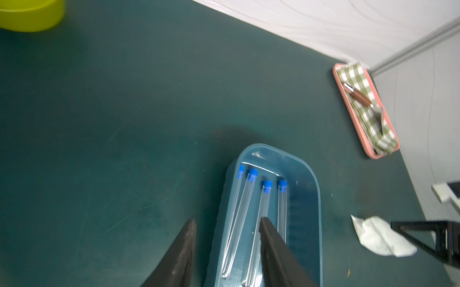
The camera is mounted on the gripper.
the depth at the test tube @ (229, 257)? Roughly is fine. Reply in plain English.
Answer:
Along the camera's viewing axis, the test tube @ (229, 257) is 243 mm out.
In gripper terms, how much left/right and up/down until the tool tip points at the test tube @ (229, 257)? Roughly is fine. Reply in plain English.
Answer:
Depth aside, aligning with the test tube @ (229, 257) needs a move of 2 mm right and 173 mm down.
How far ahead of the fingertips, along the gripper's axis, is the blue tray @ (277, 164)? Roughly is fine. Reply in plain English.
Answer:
The axial distance from the jaws to the blue tray is 188 mm.
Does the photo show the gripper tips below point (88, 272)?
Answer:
No.
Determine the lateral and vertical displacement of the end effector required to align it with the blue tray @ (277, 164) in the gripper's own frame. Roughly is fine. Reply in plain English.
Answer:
In the tool frame, pointing the fingers straight at the blue tray @ (277, 164) calls for a shift of 93 mm right and 91 mm down.
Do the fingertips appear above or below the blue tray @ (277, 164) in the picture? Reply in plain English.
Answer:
In the picture, the fingertips are below the blue tray @ (277, 164).
